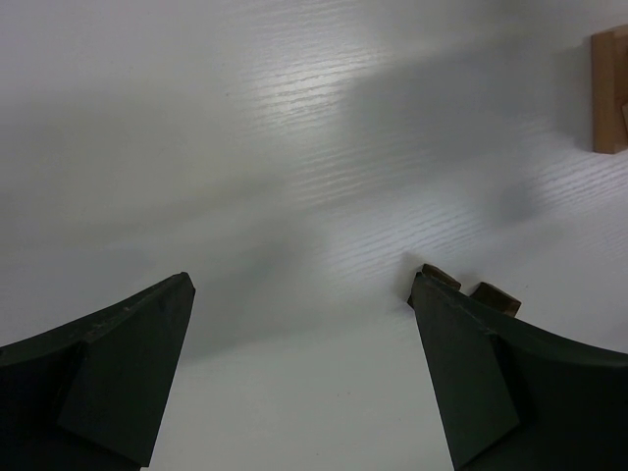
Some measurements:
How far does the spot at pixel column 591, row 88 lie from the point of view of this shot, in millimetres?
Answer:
242 mm.
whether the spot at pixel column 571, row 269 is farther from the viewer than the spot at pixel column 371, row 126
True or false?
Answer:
True.
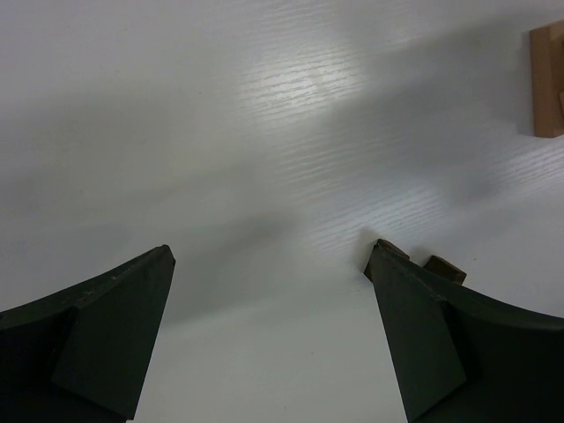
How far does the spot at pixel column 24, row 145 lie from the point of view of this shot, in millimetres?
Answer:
186 mm.
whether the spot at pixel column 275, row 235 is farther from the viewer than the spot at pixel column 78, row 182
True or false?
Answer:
True.
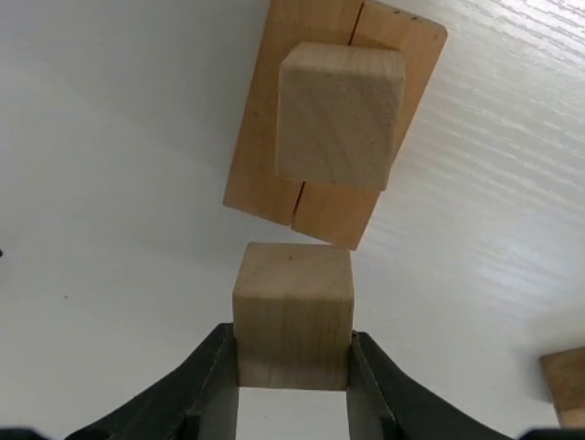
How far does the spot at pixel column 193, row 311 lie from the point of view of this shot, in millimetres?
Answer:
223 mm.
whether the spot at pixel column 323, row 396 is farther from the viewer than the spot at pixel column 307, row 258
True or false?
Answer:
True.
